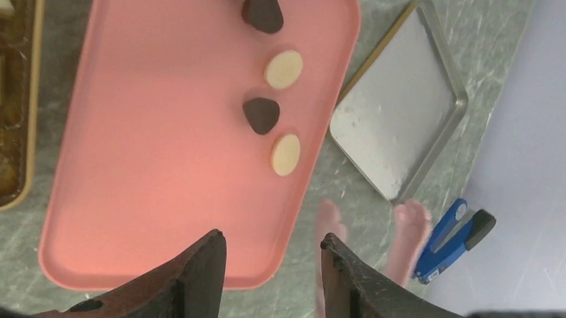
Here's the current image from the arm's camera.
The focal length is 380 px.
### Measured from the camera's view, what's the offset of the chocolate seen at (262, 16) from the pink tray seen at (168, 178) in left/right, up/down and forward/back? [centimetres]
8.0 right, 12.8 up and 1.6 back

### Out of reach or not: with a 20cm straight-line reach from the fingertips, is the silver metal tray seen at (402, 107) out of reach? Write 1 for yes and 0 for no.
1

